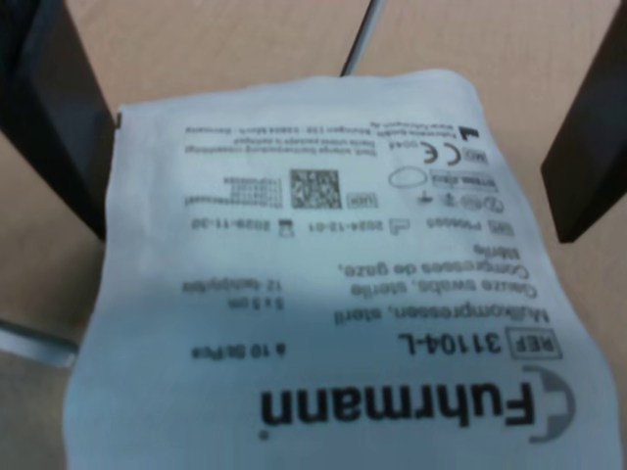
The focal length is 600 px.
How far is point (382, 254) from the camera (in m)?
0.092
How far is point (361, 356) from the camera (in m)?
0.081
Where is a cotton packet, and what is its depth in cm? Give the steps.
Location: (323, 295)
Edges: (104, 270), (554, 270)
Apparent size = 554 − 104 = 450 px
True size ≈ 6.9 cm
Depth = focal length × true size / apparent size = 600 × 6.9 / 450 = 9.2 cm
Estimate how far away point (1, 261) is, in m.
0.118
